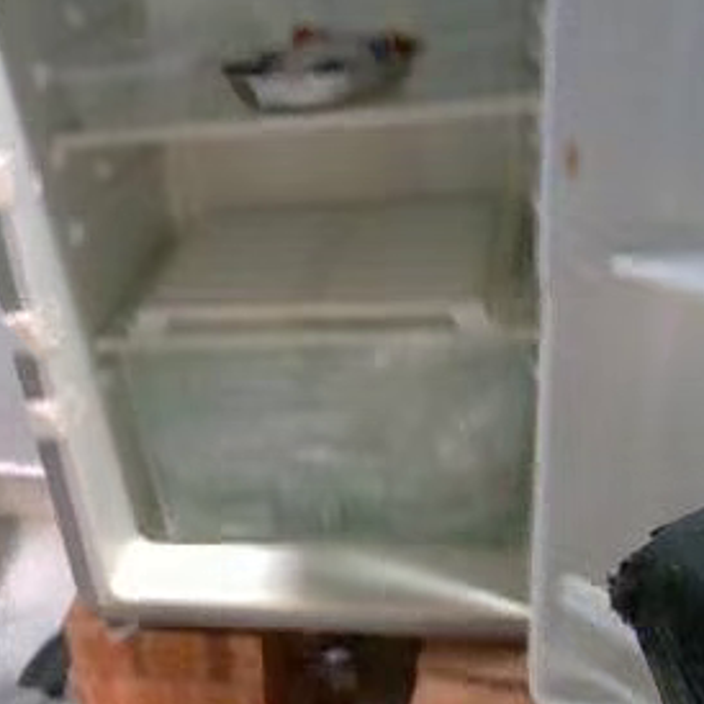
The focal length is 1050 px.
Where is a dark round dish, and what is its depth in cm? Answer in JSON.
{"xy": [309, 62], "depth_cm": 78.2}
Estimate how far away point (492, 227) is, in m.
0.941
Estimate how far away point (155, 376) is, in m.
0.915
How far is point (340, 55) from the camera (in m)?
0.786
